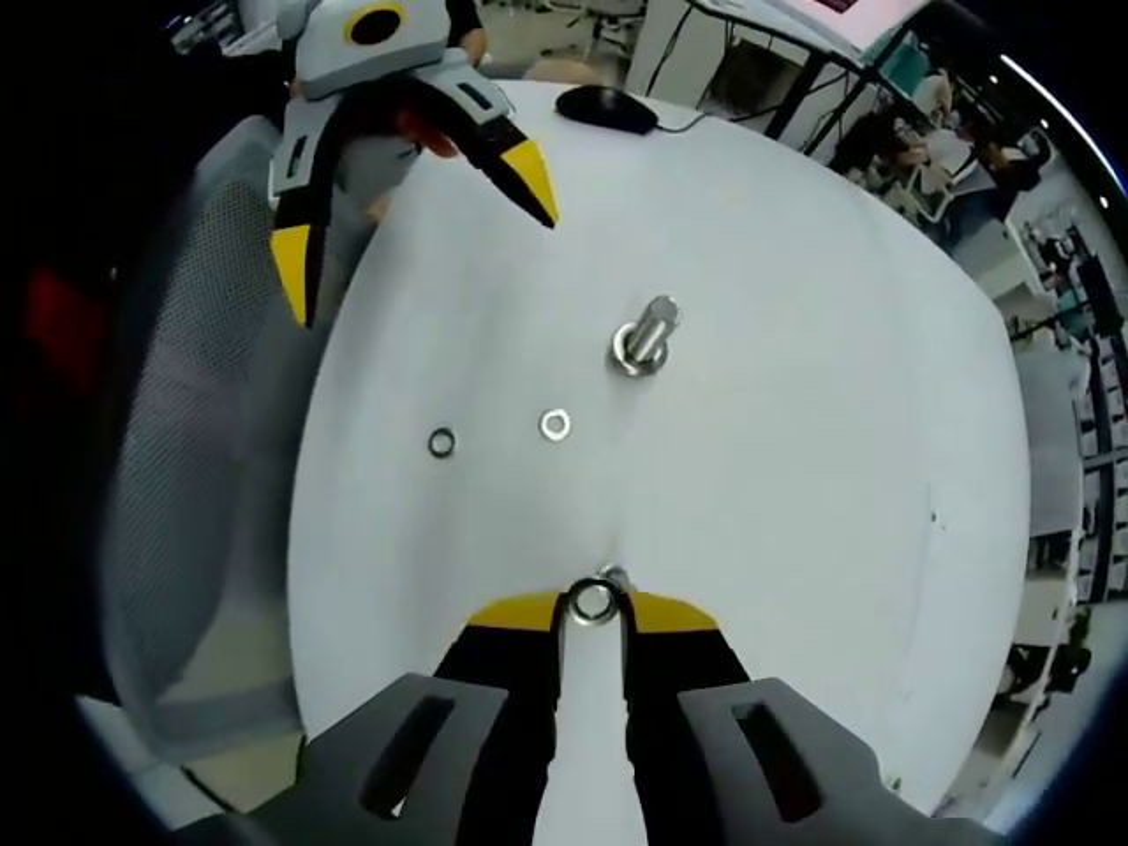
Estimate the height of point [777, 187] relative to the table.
0.0 cm
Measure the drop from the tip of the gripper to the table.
9.2 cm
